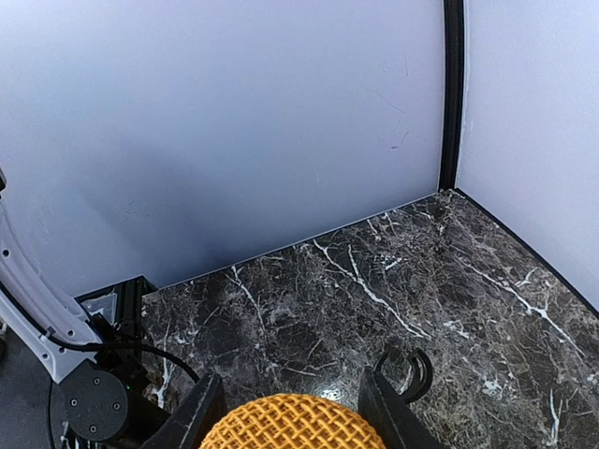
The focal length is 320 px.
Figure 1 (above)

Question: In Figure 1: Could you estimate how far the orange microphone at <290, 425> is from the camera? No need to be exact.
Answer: about 6 cm

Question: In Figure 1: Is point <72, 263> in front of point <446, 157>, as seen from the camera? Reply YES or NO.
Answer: YES

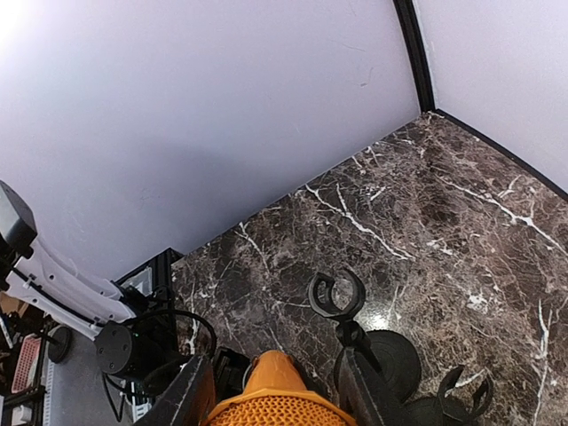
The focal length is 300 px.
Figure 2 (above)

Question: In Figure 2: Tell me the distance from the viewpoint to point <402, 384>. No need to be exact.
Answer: about 30 cm

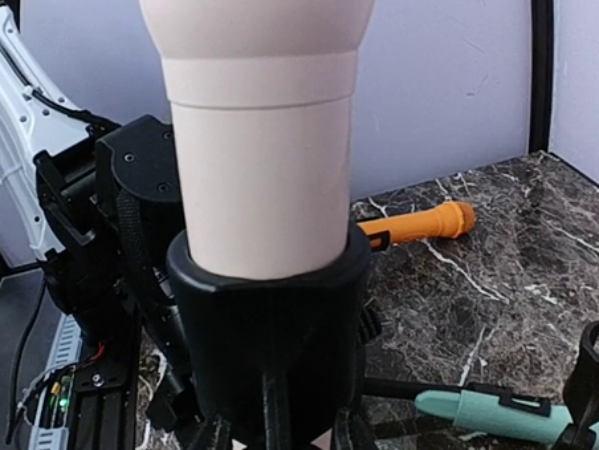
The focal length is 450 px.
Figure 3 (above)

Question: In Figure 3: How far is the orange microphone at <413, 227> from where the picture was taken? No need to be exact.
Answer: about 55 cm

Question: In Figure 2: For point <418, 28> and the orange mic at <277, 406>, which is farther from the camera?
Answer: point <418, 28>

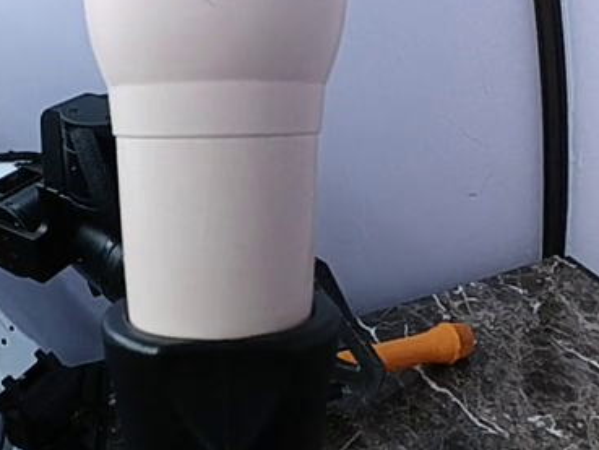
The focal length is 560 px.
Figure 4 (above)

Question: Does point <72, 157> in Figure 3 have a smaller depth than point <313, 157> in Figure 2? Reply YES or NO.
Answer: YES

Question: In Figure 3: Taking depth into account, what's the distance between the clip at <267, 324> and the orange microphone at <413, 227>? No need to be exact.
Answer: about 49 cm

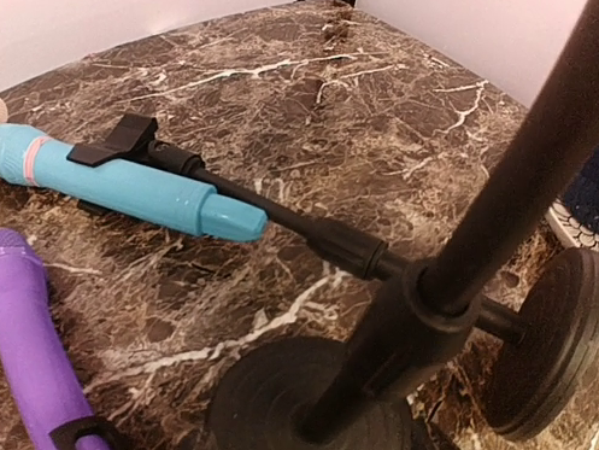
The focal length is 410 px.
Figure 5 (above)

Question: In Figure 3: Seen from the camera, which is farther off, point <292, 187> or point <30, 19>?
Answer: point <30, 19>

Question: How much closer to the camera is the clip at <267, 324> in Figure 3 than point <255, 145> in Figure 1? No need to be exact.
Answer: 46 cm

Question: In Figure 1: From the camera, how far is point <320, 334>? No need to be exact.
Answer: about 45 cm

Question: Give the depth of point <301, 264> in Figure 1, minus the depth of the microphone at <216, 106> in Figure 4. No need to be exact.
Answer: 50 cm

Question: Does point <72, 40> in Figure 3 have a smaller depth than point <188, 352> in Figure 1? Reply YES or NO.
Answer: NO

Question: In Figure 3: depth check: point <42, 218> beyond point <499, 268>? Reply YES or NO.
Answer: NO

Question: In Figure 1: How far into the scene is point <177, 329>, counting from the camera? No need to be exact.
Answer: about 49 cm

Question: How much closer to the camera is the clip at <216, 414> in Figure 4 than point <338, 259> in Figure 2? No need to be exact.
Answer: 40 cm

